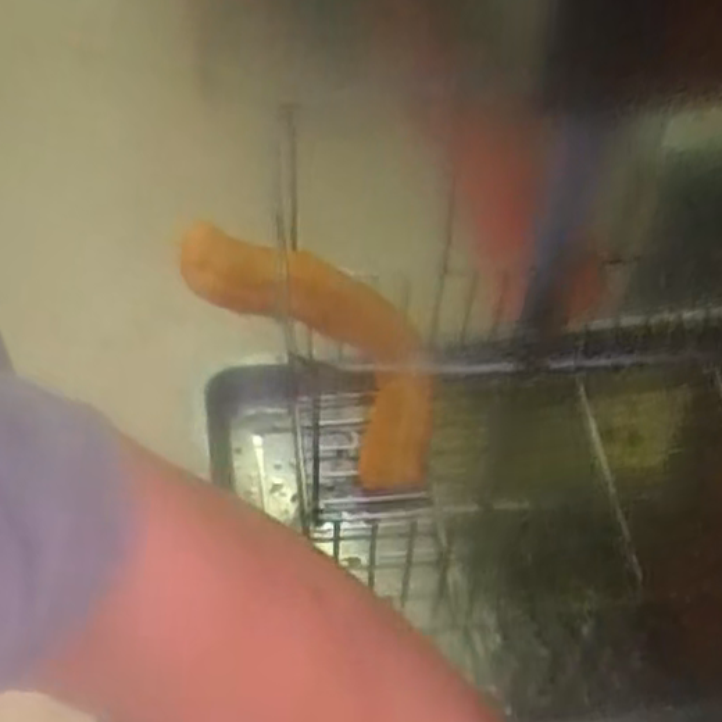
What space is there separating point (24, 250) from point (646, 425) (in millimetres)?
593

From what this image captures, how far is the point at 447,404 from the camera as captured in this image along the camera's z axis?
857 mm

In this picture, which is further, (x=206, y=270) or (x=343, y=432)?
(x=343, y=432)

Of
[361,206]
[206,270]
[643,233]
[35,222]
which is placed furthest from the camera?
[361,206]

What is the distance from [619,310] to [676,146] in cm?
17.4

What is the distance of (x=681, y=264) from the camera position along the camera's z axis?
0.84 meters

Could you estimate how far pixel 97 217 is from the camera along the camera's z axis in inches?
34.74

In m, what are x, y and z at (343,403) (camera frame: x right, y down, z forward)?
(-0.014, 0.035, 0.822)

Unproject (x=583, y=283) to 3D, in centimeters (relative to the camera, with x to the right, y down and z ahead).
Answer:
(19.3, -6.7, 86.4)

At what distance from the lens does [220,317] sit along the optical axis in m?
0.87

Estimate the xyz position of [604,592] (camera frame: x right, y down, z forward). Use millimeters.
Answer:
(179, 170, 742)

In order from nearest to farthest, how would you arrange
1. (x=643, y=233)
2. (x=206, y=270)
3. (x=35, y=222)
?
(x=206, y=270), (x=643, y=233), (x=35, y=222)

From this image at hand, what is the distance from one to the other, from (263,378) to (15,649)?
559 mm

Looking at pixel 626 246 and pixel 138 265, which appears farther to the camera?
pixel 138 265

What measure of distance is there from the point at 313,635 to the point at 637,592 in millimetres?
483

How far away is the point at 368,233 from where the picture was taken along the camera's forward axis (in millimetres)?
1021

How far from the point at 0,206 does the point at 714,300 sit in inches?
25.37

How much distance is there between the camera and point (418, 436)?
2.533 feet

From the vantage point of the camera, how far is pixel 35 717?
4.183ft

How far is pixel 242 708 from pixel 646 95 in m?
0.54

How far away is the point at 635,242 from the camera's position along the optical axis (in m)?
0.82

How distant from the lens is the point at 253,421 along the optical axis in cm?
83.4
